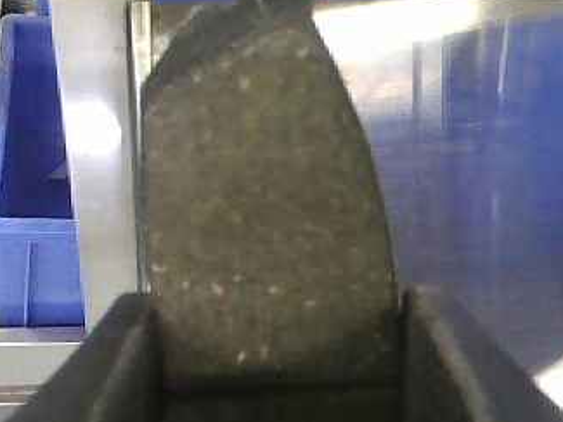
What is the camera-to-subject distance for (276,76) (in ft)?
0.361

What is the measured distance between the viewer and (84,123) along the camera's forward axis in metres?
0.602

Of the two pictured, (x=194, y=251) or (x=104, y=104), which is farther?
(x=104, y=104)

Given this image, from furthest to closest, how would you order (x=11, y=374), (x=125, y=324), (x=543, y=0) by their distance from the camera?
(x=11, y=374), (x=543, y=0), (x=125, y=324)

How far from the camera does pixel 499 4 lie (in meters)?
0.572

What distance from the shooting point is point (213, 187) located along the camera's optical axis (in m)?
0.109

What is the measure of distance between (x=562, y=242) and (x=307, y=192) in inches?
12.98

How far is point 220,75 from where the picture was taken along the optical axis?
0.110m

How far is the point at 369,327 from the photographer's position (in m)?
0.112

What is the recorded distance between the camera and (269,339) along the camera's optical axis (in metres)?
0.111

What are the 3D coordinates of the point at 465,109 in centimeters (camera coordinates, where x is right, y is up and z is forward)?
(10.5, 5.8, 48.4)

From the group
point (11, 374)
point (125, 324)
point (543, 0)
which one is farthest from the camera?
point (11, 374)

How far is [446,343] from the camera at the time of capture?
10.3 cm

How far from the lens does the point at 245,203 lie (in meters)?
0.109

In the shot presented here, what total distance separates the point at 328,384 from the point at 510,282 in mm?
293

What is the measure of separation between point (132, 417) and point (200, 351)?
16 millimetres

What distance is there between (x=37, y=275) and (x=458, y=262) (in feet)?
1.763

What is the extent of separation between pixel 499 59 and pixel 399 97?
0.265 ft

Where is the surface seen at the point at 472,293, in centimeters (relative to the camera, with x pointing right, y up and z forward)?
(8.4, -3.6, 38.5)

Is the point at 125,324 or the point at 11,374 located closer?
the point at 125,324

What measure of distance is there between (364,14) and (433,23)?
45 millimetres

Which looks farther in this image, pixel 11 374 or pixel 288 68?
pixel 11 374

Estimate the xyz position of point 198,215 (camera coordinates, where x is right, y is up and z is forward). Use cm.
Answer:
(-1.0, -0.1, 10.9)
